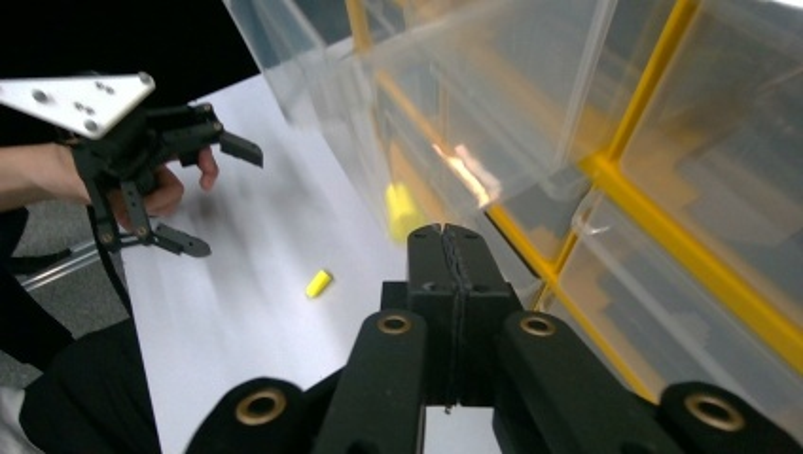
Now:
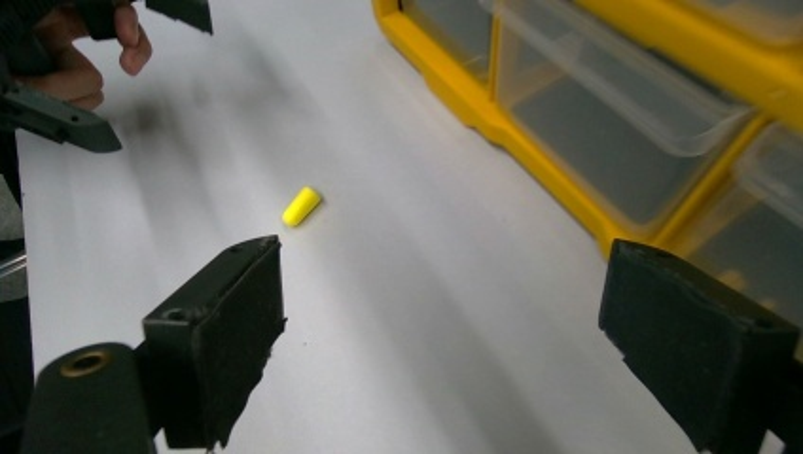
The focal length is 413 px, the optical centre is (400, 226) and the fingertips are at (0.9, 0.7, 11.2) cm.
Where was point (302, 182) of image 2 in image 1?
[319, 265]
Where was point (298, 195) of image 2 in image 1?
[316, 275]
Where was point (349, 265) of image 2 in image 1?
[349, 325]
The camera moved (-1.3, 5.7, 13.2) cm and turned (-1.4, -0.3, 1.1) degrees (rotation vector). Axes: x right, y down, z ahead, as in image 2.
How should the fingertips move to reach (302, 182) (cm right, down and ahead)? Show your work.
Match in image 1: (319, 265)
Lens distortion: small
Without the rotation = (319, 265) rotated by (1.4, 0.3, -1.1) degrees = (322, 256)
Disparity in y = 256 - 182 = 74 px
Pixels from centre = 256 - 226 = 30 px
Depth = (focal length · move down - pixels from centre · move ahead) / disparity = (413 · 5.7 - 30 · 13.2) / 74 = (2354.1 - 396) / 74 = 1958.1 / 74 = 26.5 cm
Right of the camera = (x - centre x) · depth / focal length = (302 - 400) · 26.5 / 413 = -6.3 cm
Down from the camera = (y - centre y) · depth / focal length = (182 - 226) · 26.5 / 413 = -2.8 cm
Offset = (right, down, depth) - fingertips = (-6.3, -2.8, 26.5) - (0.9, 0.7, 11.2) = (-7.2, -3.5, 15.3) cm
Would closing now pinch that exact spot? no
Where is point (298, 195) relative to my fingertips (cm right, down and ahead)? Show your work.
Match in image 1: (316, 275)
Lens distortion: small
Without the rotation = (316, 275) rotated by (1.4, 0.3, -1.1) degrees = (319, 266)
Disparity in y = 266 - 195 = 71 px
Pixels from centre = 266 - 226 = 40 px
Depth = (focal length · move down - pixels from centre · move ahead) / disparity = (413 · 5.7 - 40 · 13.2) / 71 = (2354.1 - 528) / 71 = 1826.1 / 71 = 25.7 cm
Right of the camera = (x - centre x) · depth / focal length = (298 - 400) · 25.7 / 413 = -6.3 cm
Down from the camera = (y - centre y) · depth / focal length = (195 - 226) · 25.7 / 413 = -1.9 cm
Offset = (right, down, depth) - fingertips = (-6.3, -1.9, 25.7) - (0.9, 0.7, 11.2) = (-7.2, -2.6, 14.5) cm
Would closing now pinch that exact spot? no
